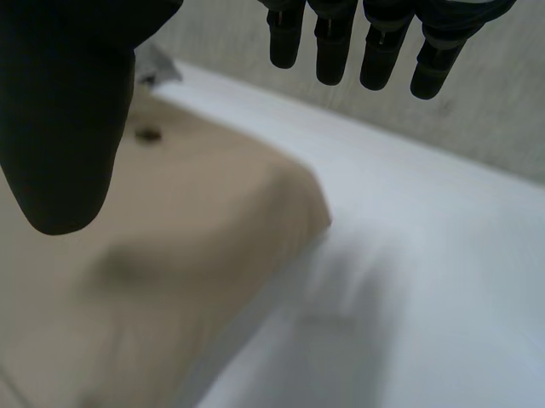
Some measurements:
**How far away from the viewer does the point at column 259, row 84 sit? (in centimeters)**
75.7 cm.

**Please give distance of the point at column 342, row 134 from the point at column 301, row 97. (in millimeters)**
198 mm.

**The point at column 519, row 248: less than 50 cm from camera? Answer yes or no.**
Yes.

